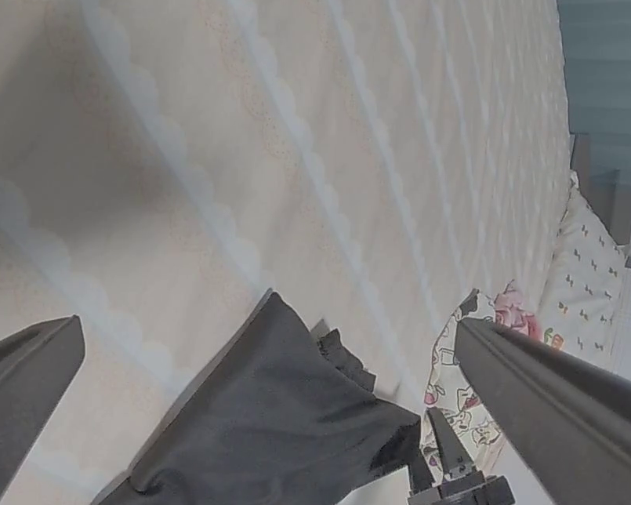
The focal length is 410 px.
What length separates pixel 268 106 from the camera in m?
0.22

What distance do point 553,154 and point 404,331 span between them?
2.736 feet

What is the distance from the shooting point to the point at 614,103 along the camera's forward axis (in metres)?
1.34

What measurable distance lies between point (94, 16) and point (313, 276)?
21.9 centimetres

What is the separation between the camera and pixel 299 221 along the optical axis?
27.1cm

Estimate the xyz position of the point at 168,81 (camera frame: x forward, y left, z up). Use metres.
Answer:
(0.170, 0.069, 0.077)

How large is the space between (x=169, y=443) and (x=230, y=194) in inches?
5.69

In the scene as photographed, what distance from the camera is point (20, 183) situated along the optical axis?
13.5 cm

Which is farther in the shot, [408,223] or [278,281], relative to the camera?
[408,223]

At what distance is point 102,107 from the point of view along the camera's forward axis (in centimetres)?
15.1

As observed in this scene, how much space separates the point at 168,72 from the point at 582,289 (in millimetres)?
1432

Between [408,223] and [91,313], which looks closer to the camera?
[91,313]

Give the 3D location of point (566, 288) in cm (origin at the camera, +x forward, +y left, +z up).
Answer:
(119.4, -76.5, -14.6)

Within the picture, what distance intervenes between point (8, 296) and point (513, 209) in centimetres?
76.9

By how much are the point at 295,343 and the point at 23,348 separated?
20.4cm

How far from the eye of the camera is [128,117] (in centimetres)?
16.1

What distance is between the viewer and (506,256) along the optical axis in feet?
2.45

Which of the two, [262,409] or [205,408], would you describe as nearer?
[205,408]

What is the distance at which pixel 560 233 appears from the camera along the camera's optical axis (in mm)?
1267

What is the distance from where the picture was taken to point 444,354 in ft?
1.84

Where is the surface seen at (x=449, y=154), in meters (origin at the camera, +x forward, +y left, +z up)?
(0.436, -0.150, 0.103)

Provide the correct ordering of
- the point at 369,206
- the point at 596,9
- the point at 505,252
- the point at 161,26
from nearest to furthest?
1. the point at 161,26
2. the point at 369,206
3. the point at 505,252
4. the point at 596,9

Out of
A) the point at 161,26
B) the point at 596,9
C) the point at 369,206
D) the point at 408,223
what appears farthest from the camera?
the point at 596,9
